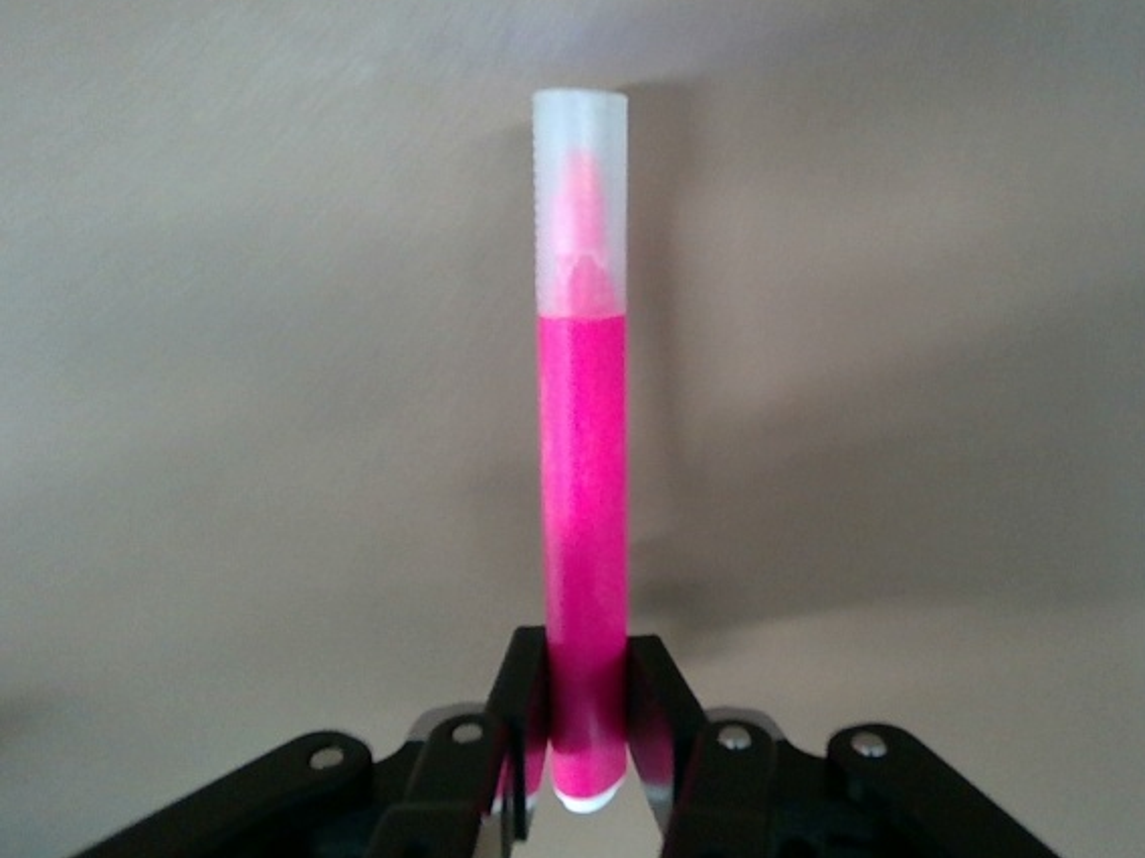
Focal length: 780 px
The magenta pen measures 1.5 cm across.
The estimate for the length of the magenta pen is 12.9 cm.
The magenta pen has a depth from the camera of 13.0 cm.
